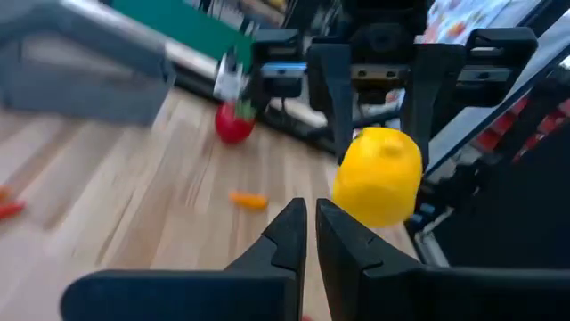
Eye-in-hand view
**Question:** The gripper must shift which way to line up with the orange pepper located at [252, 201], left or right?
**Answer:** left

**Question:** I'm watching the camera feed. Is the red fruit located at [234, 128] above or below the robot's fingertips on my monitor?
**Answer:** Above

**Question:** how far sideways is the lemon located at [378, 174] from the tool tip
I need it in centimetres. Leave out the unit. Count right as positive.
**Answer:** 3.8

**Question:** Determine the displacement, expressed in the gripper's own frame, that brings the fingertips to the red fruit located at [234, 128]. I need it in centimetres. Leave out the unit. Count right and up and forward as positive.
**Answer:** (-9.6, -5.2, 36.1)

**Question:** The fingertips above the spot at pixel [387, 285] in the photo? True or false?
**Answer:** True

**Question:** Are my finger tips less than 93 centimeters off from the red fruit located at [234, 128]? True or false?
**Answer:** True

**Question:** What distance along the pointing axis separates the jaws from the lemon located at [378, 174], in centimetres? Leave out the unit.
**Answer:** 4.3

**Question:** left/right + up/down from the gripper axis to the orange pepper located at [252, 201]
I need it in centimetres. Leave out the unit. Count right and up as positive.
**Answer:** (-6.0, -13.6)

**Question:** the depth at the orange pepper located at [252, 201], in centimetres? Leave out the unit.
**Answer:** 41.1

